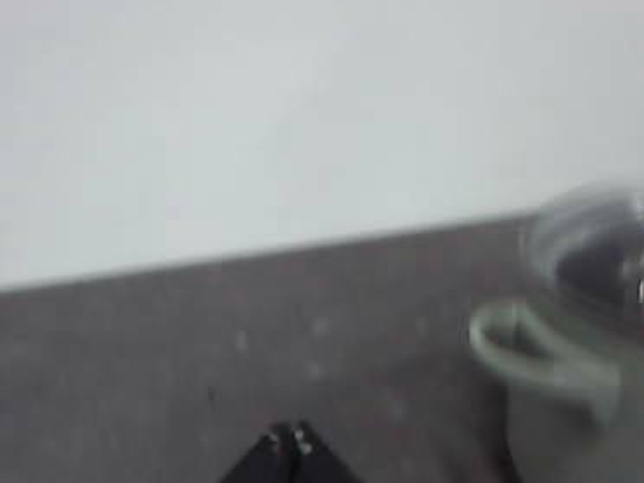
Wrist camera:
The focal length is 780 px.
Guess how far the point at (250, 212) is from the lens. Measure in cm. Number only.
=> 82.6
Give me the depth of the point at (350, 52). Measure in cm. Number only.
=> 79.4
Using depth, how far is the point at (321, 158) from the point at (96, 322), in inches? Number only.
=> 11.4
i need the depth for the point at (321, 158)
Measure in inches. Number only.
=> 32.4
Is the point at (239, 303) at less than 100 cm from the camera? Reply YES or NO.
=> YES
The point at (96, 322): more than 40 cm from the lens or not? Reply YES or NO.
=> YES
